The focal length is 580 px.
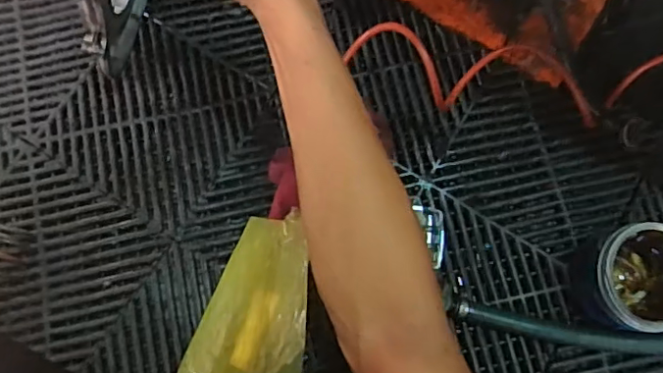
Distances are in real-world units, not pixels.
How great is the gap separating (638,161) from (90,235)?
61.2 centimetres

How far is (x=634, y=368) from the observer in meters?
0.608

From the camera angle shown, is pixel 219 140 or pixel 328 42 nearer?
pixel 328 42

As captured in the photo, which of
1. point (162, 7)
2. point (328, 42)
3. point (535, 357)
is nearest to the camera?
point (328, 42)

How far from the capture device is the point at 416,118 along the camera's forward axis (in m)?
0.662

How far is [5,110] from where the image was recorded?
2.192 feet

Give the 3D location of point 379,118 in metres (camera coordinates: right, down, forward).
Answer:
(0.055, -0.080, 0.663)

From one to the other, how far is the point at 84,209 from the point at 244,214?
0.175 m

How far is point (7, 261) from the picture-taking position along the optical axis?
616 mm

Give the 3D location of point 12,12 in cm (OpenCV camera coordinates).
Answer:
(-39.6, -21.7, 70.6)

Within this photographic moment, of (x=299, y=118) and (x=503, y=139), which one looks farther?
(x=503, y=139)

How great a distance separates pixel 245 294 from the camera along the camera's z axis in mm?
574

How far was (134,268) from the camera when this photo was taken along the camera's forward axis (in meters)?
0.632

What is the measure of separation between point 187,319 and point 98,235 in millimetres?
135

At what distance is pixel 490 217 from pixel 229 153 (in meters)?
0.304

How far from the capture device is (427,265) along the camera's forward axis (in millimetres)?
397

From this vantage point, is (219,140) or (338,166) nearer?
(338,166)

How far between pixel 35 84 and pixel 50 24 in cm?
8.1

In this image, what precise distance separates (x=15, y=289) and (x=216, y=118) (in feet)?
0.912

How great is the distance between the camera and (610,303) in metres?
0.566

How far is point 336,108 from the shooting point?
0.400 m

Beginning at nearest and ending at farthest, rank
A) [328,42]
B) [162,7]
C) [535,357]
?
1. [328,42]
2. [535,357]
3. [162,7]

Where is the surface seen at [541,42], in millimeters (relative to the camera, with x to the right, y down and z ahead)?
(247, -170, 666)
